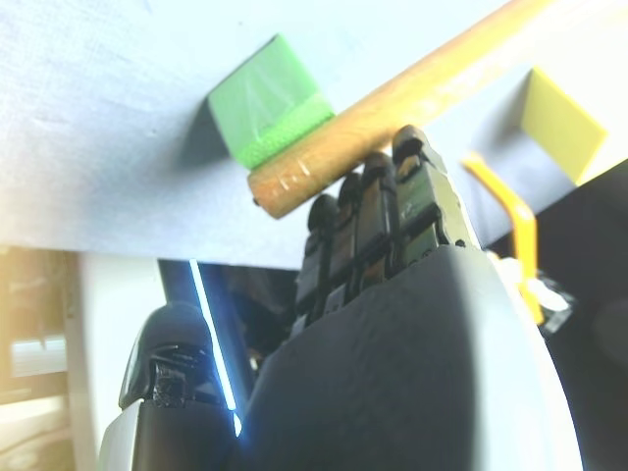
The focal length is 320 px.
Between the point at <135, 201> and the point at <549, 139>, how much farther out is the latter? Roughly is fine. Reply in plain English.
13 cm farther.
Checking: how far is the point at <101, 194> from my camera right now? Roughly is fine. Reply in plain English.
Somewhere near 24 cm.
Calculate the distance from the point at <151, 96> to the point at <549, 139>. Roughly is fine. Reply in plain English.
Somewhere around 43 cm.
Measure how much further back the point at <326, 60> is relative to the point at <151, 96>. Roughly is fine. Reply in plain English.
Something like 3 cm.
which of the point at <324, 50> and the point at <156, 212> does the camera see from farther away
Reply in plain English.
The point at <156, 212>.
